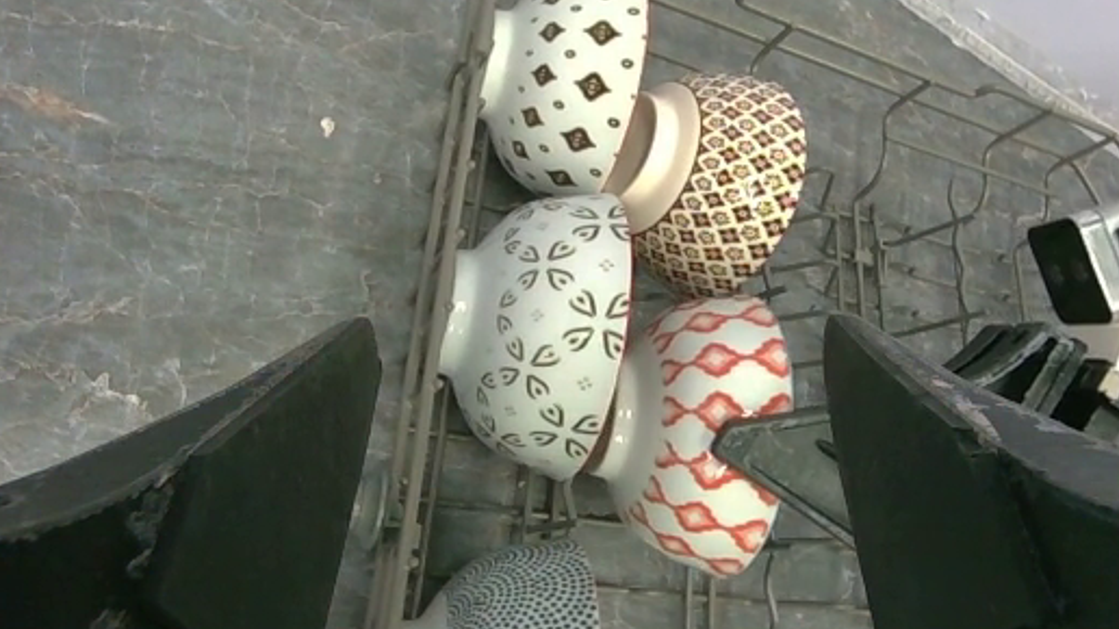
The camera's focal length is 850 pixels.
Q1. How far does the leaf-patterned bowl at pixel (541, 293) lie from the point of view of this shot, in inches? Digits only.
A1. 11.7

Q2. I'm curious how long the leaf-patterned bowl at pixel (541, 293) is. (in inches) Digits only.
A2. 3.8

